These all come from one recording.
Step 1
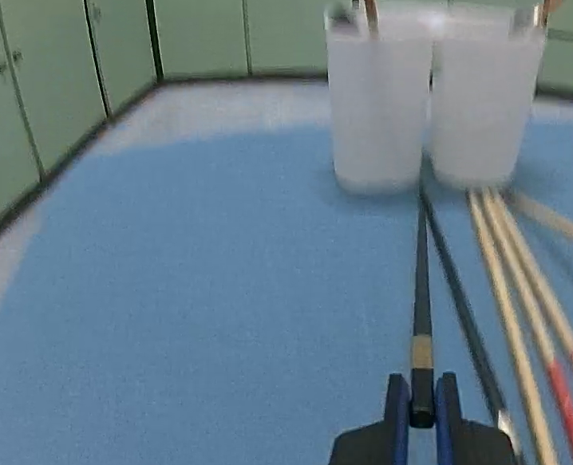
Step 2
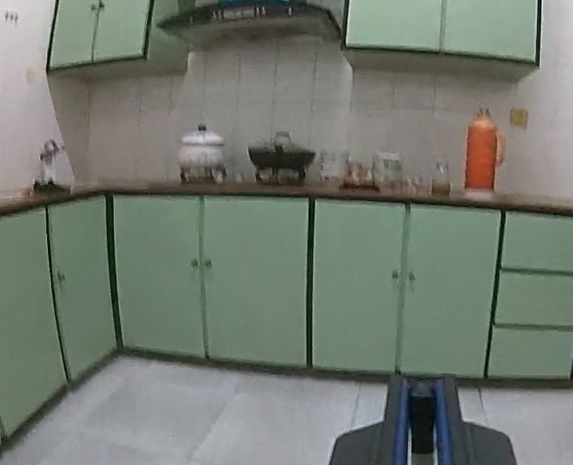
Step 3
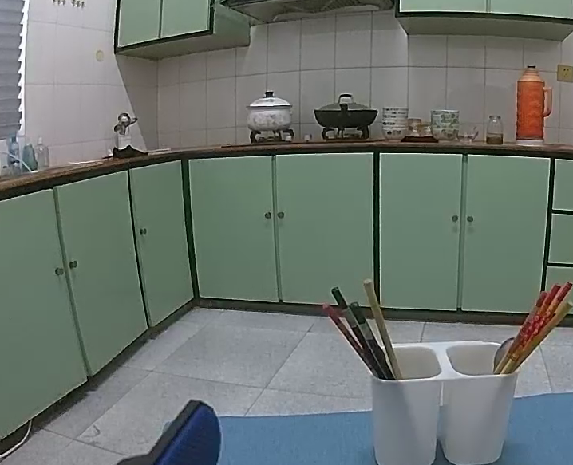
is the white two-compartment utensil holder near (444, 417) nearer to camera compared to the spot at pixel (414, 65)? yes
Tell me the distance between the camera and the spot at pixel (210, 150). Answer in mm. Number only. 2251
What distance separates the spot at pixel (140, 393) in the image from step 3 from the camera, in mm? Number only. 1624
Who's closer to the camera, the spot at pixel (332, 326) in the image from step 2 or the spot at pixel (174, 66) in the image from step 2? spot at pixel (332, 326) in the image from step 2
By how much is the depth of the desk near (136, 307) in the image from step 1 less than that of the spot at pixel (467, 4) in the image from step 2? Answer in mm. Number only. 1394
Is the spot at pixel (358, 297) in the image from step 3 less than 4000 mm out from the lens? yes
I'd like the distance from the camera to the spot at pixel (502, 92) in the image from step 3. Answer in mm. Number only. 2219
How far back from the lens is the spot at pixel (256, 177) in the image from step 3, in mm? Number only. 2192
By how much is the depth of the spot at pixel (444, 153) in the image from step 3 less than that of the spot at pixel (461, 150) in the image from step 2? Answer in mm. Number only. 318
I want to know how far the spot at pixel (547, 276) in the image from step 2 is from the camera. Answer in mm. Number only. 1664
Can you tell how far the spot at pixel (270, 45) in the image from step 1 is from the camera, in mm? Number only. 1955
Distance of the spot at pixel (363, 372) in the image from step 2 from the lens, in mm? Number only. 1922
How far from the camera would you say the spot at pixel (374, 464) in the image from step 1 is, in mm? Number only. 81
